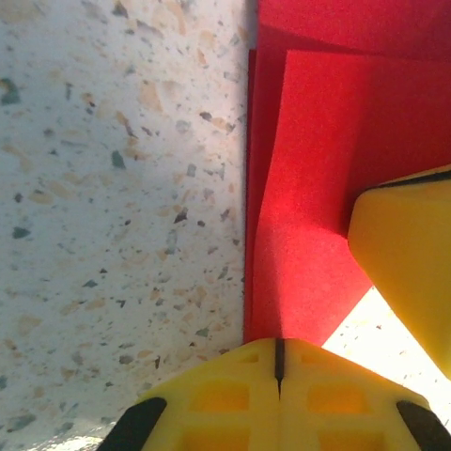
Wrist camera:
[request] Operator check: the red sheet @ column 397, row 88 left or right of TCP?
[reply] right
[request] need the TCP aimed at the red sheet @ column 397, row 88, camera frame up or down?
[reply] up
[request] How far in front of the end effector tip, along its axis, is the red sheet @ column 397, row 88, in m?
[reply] 0.022
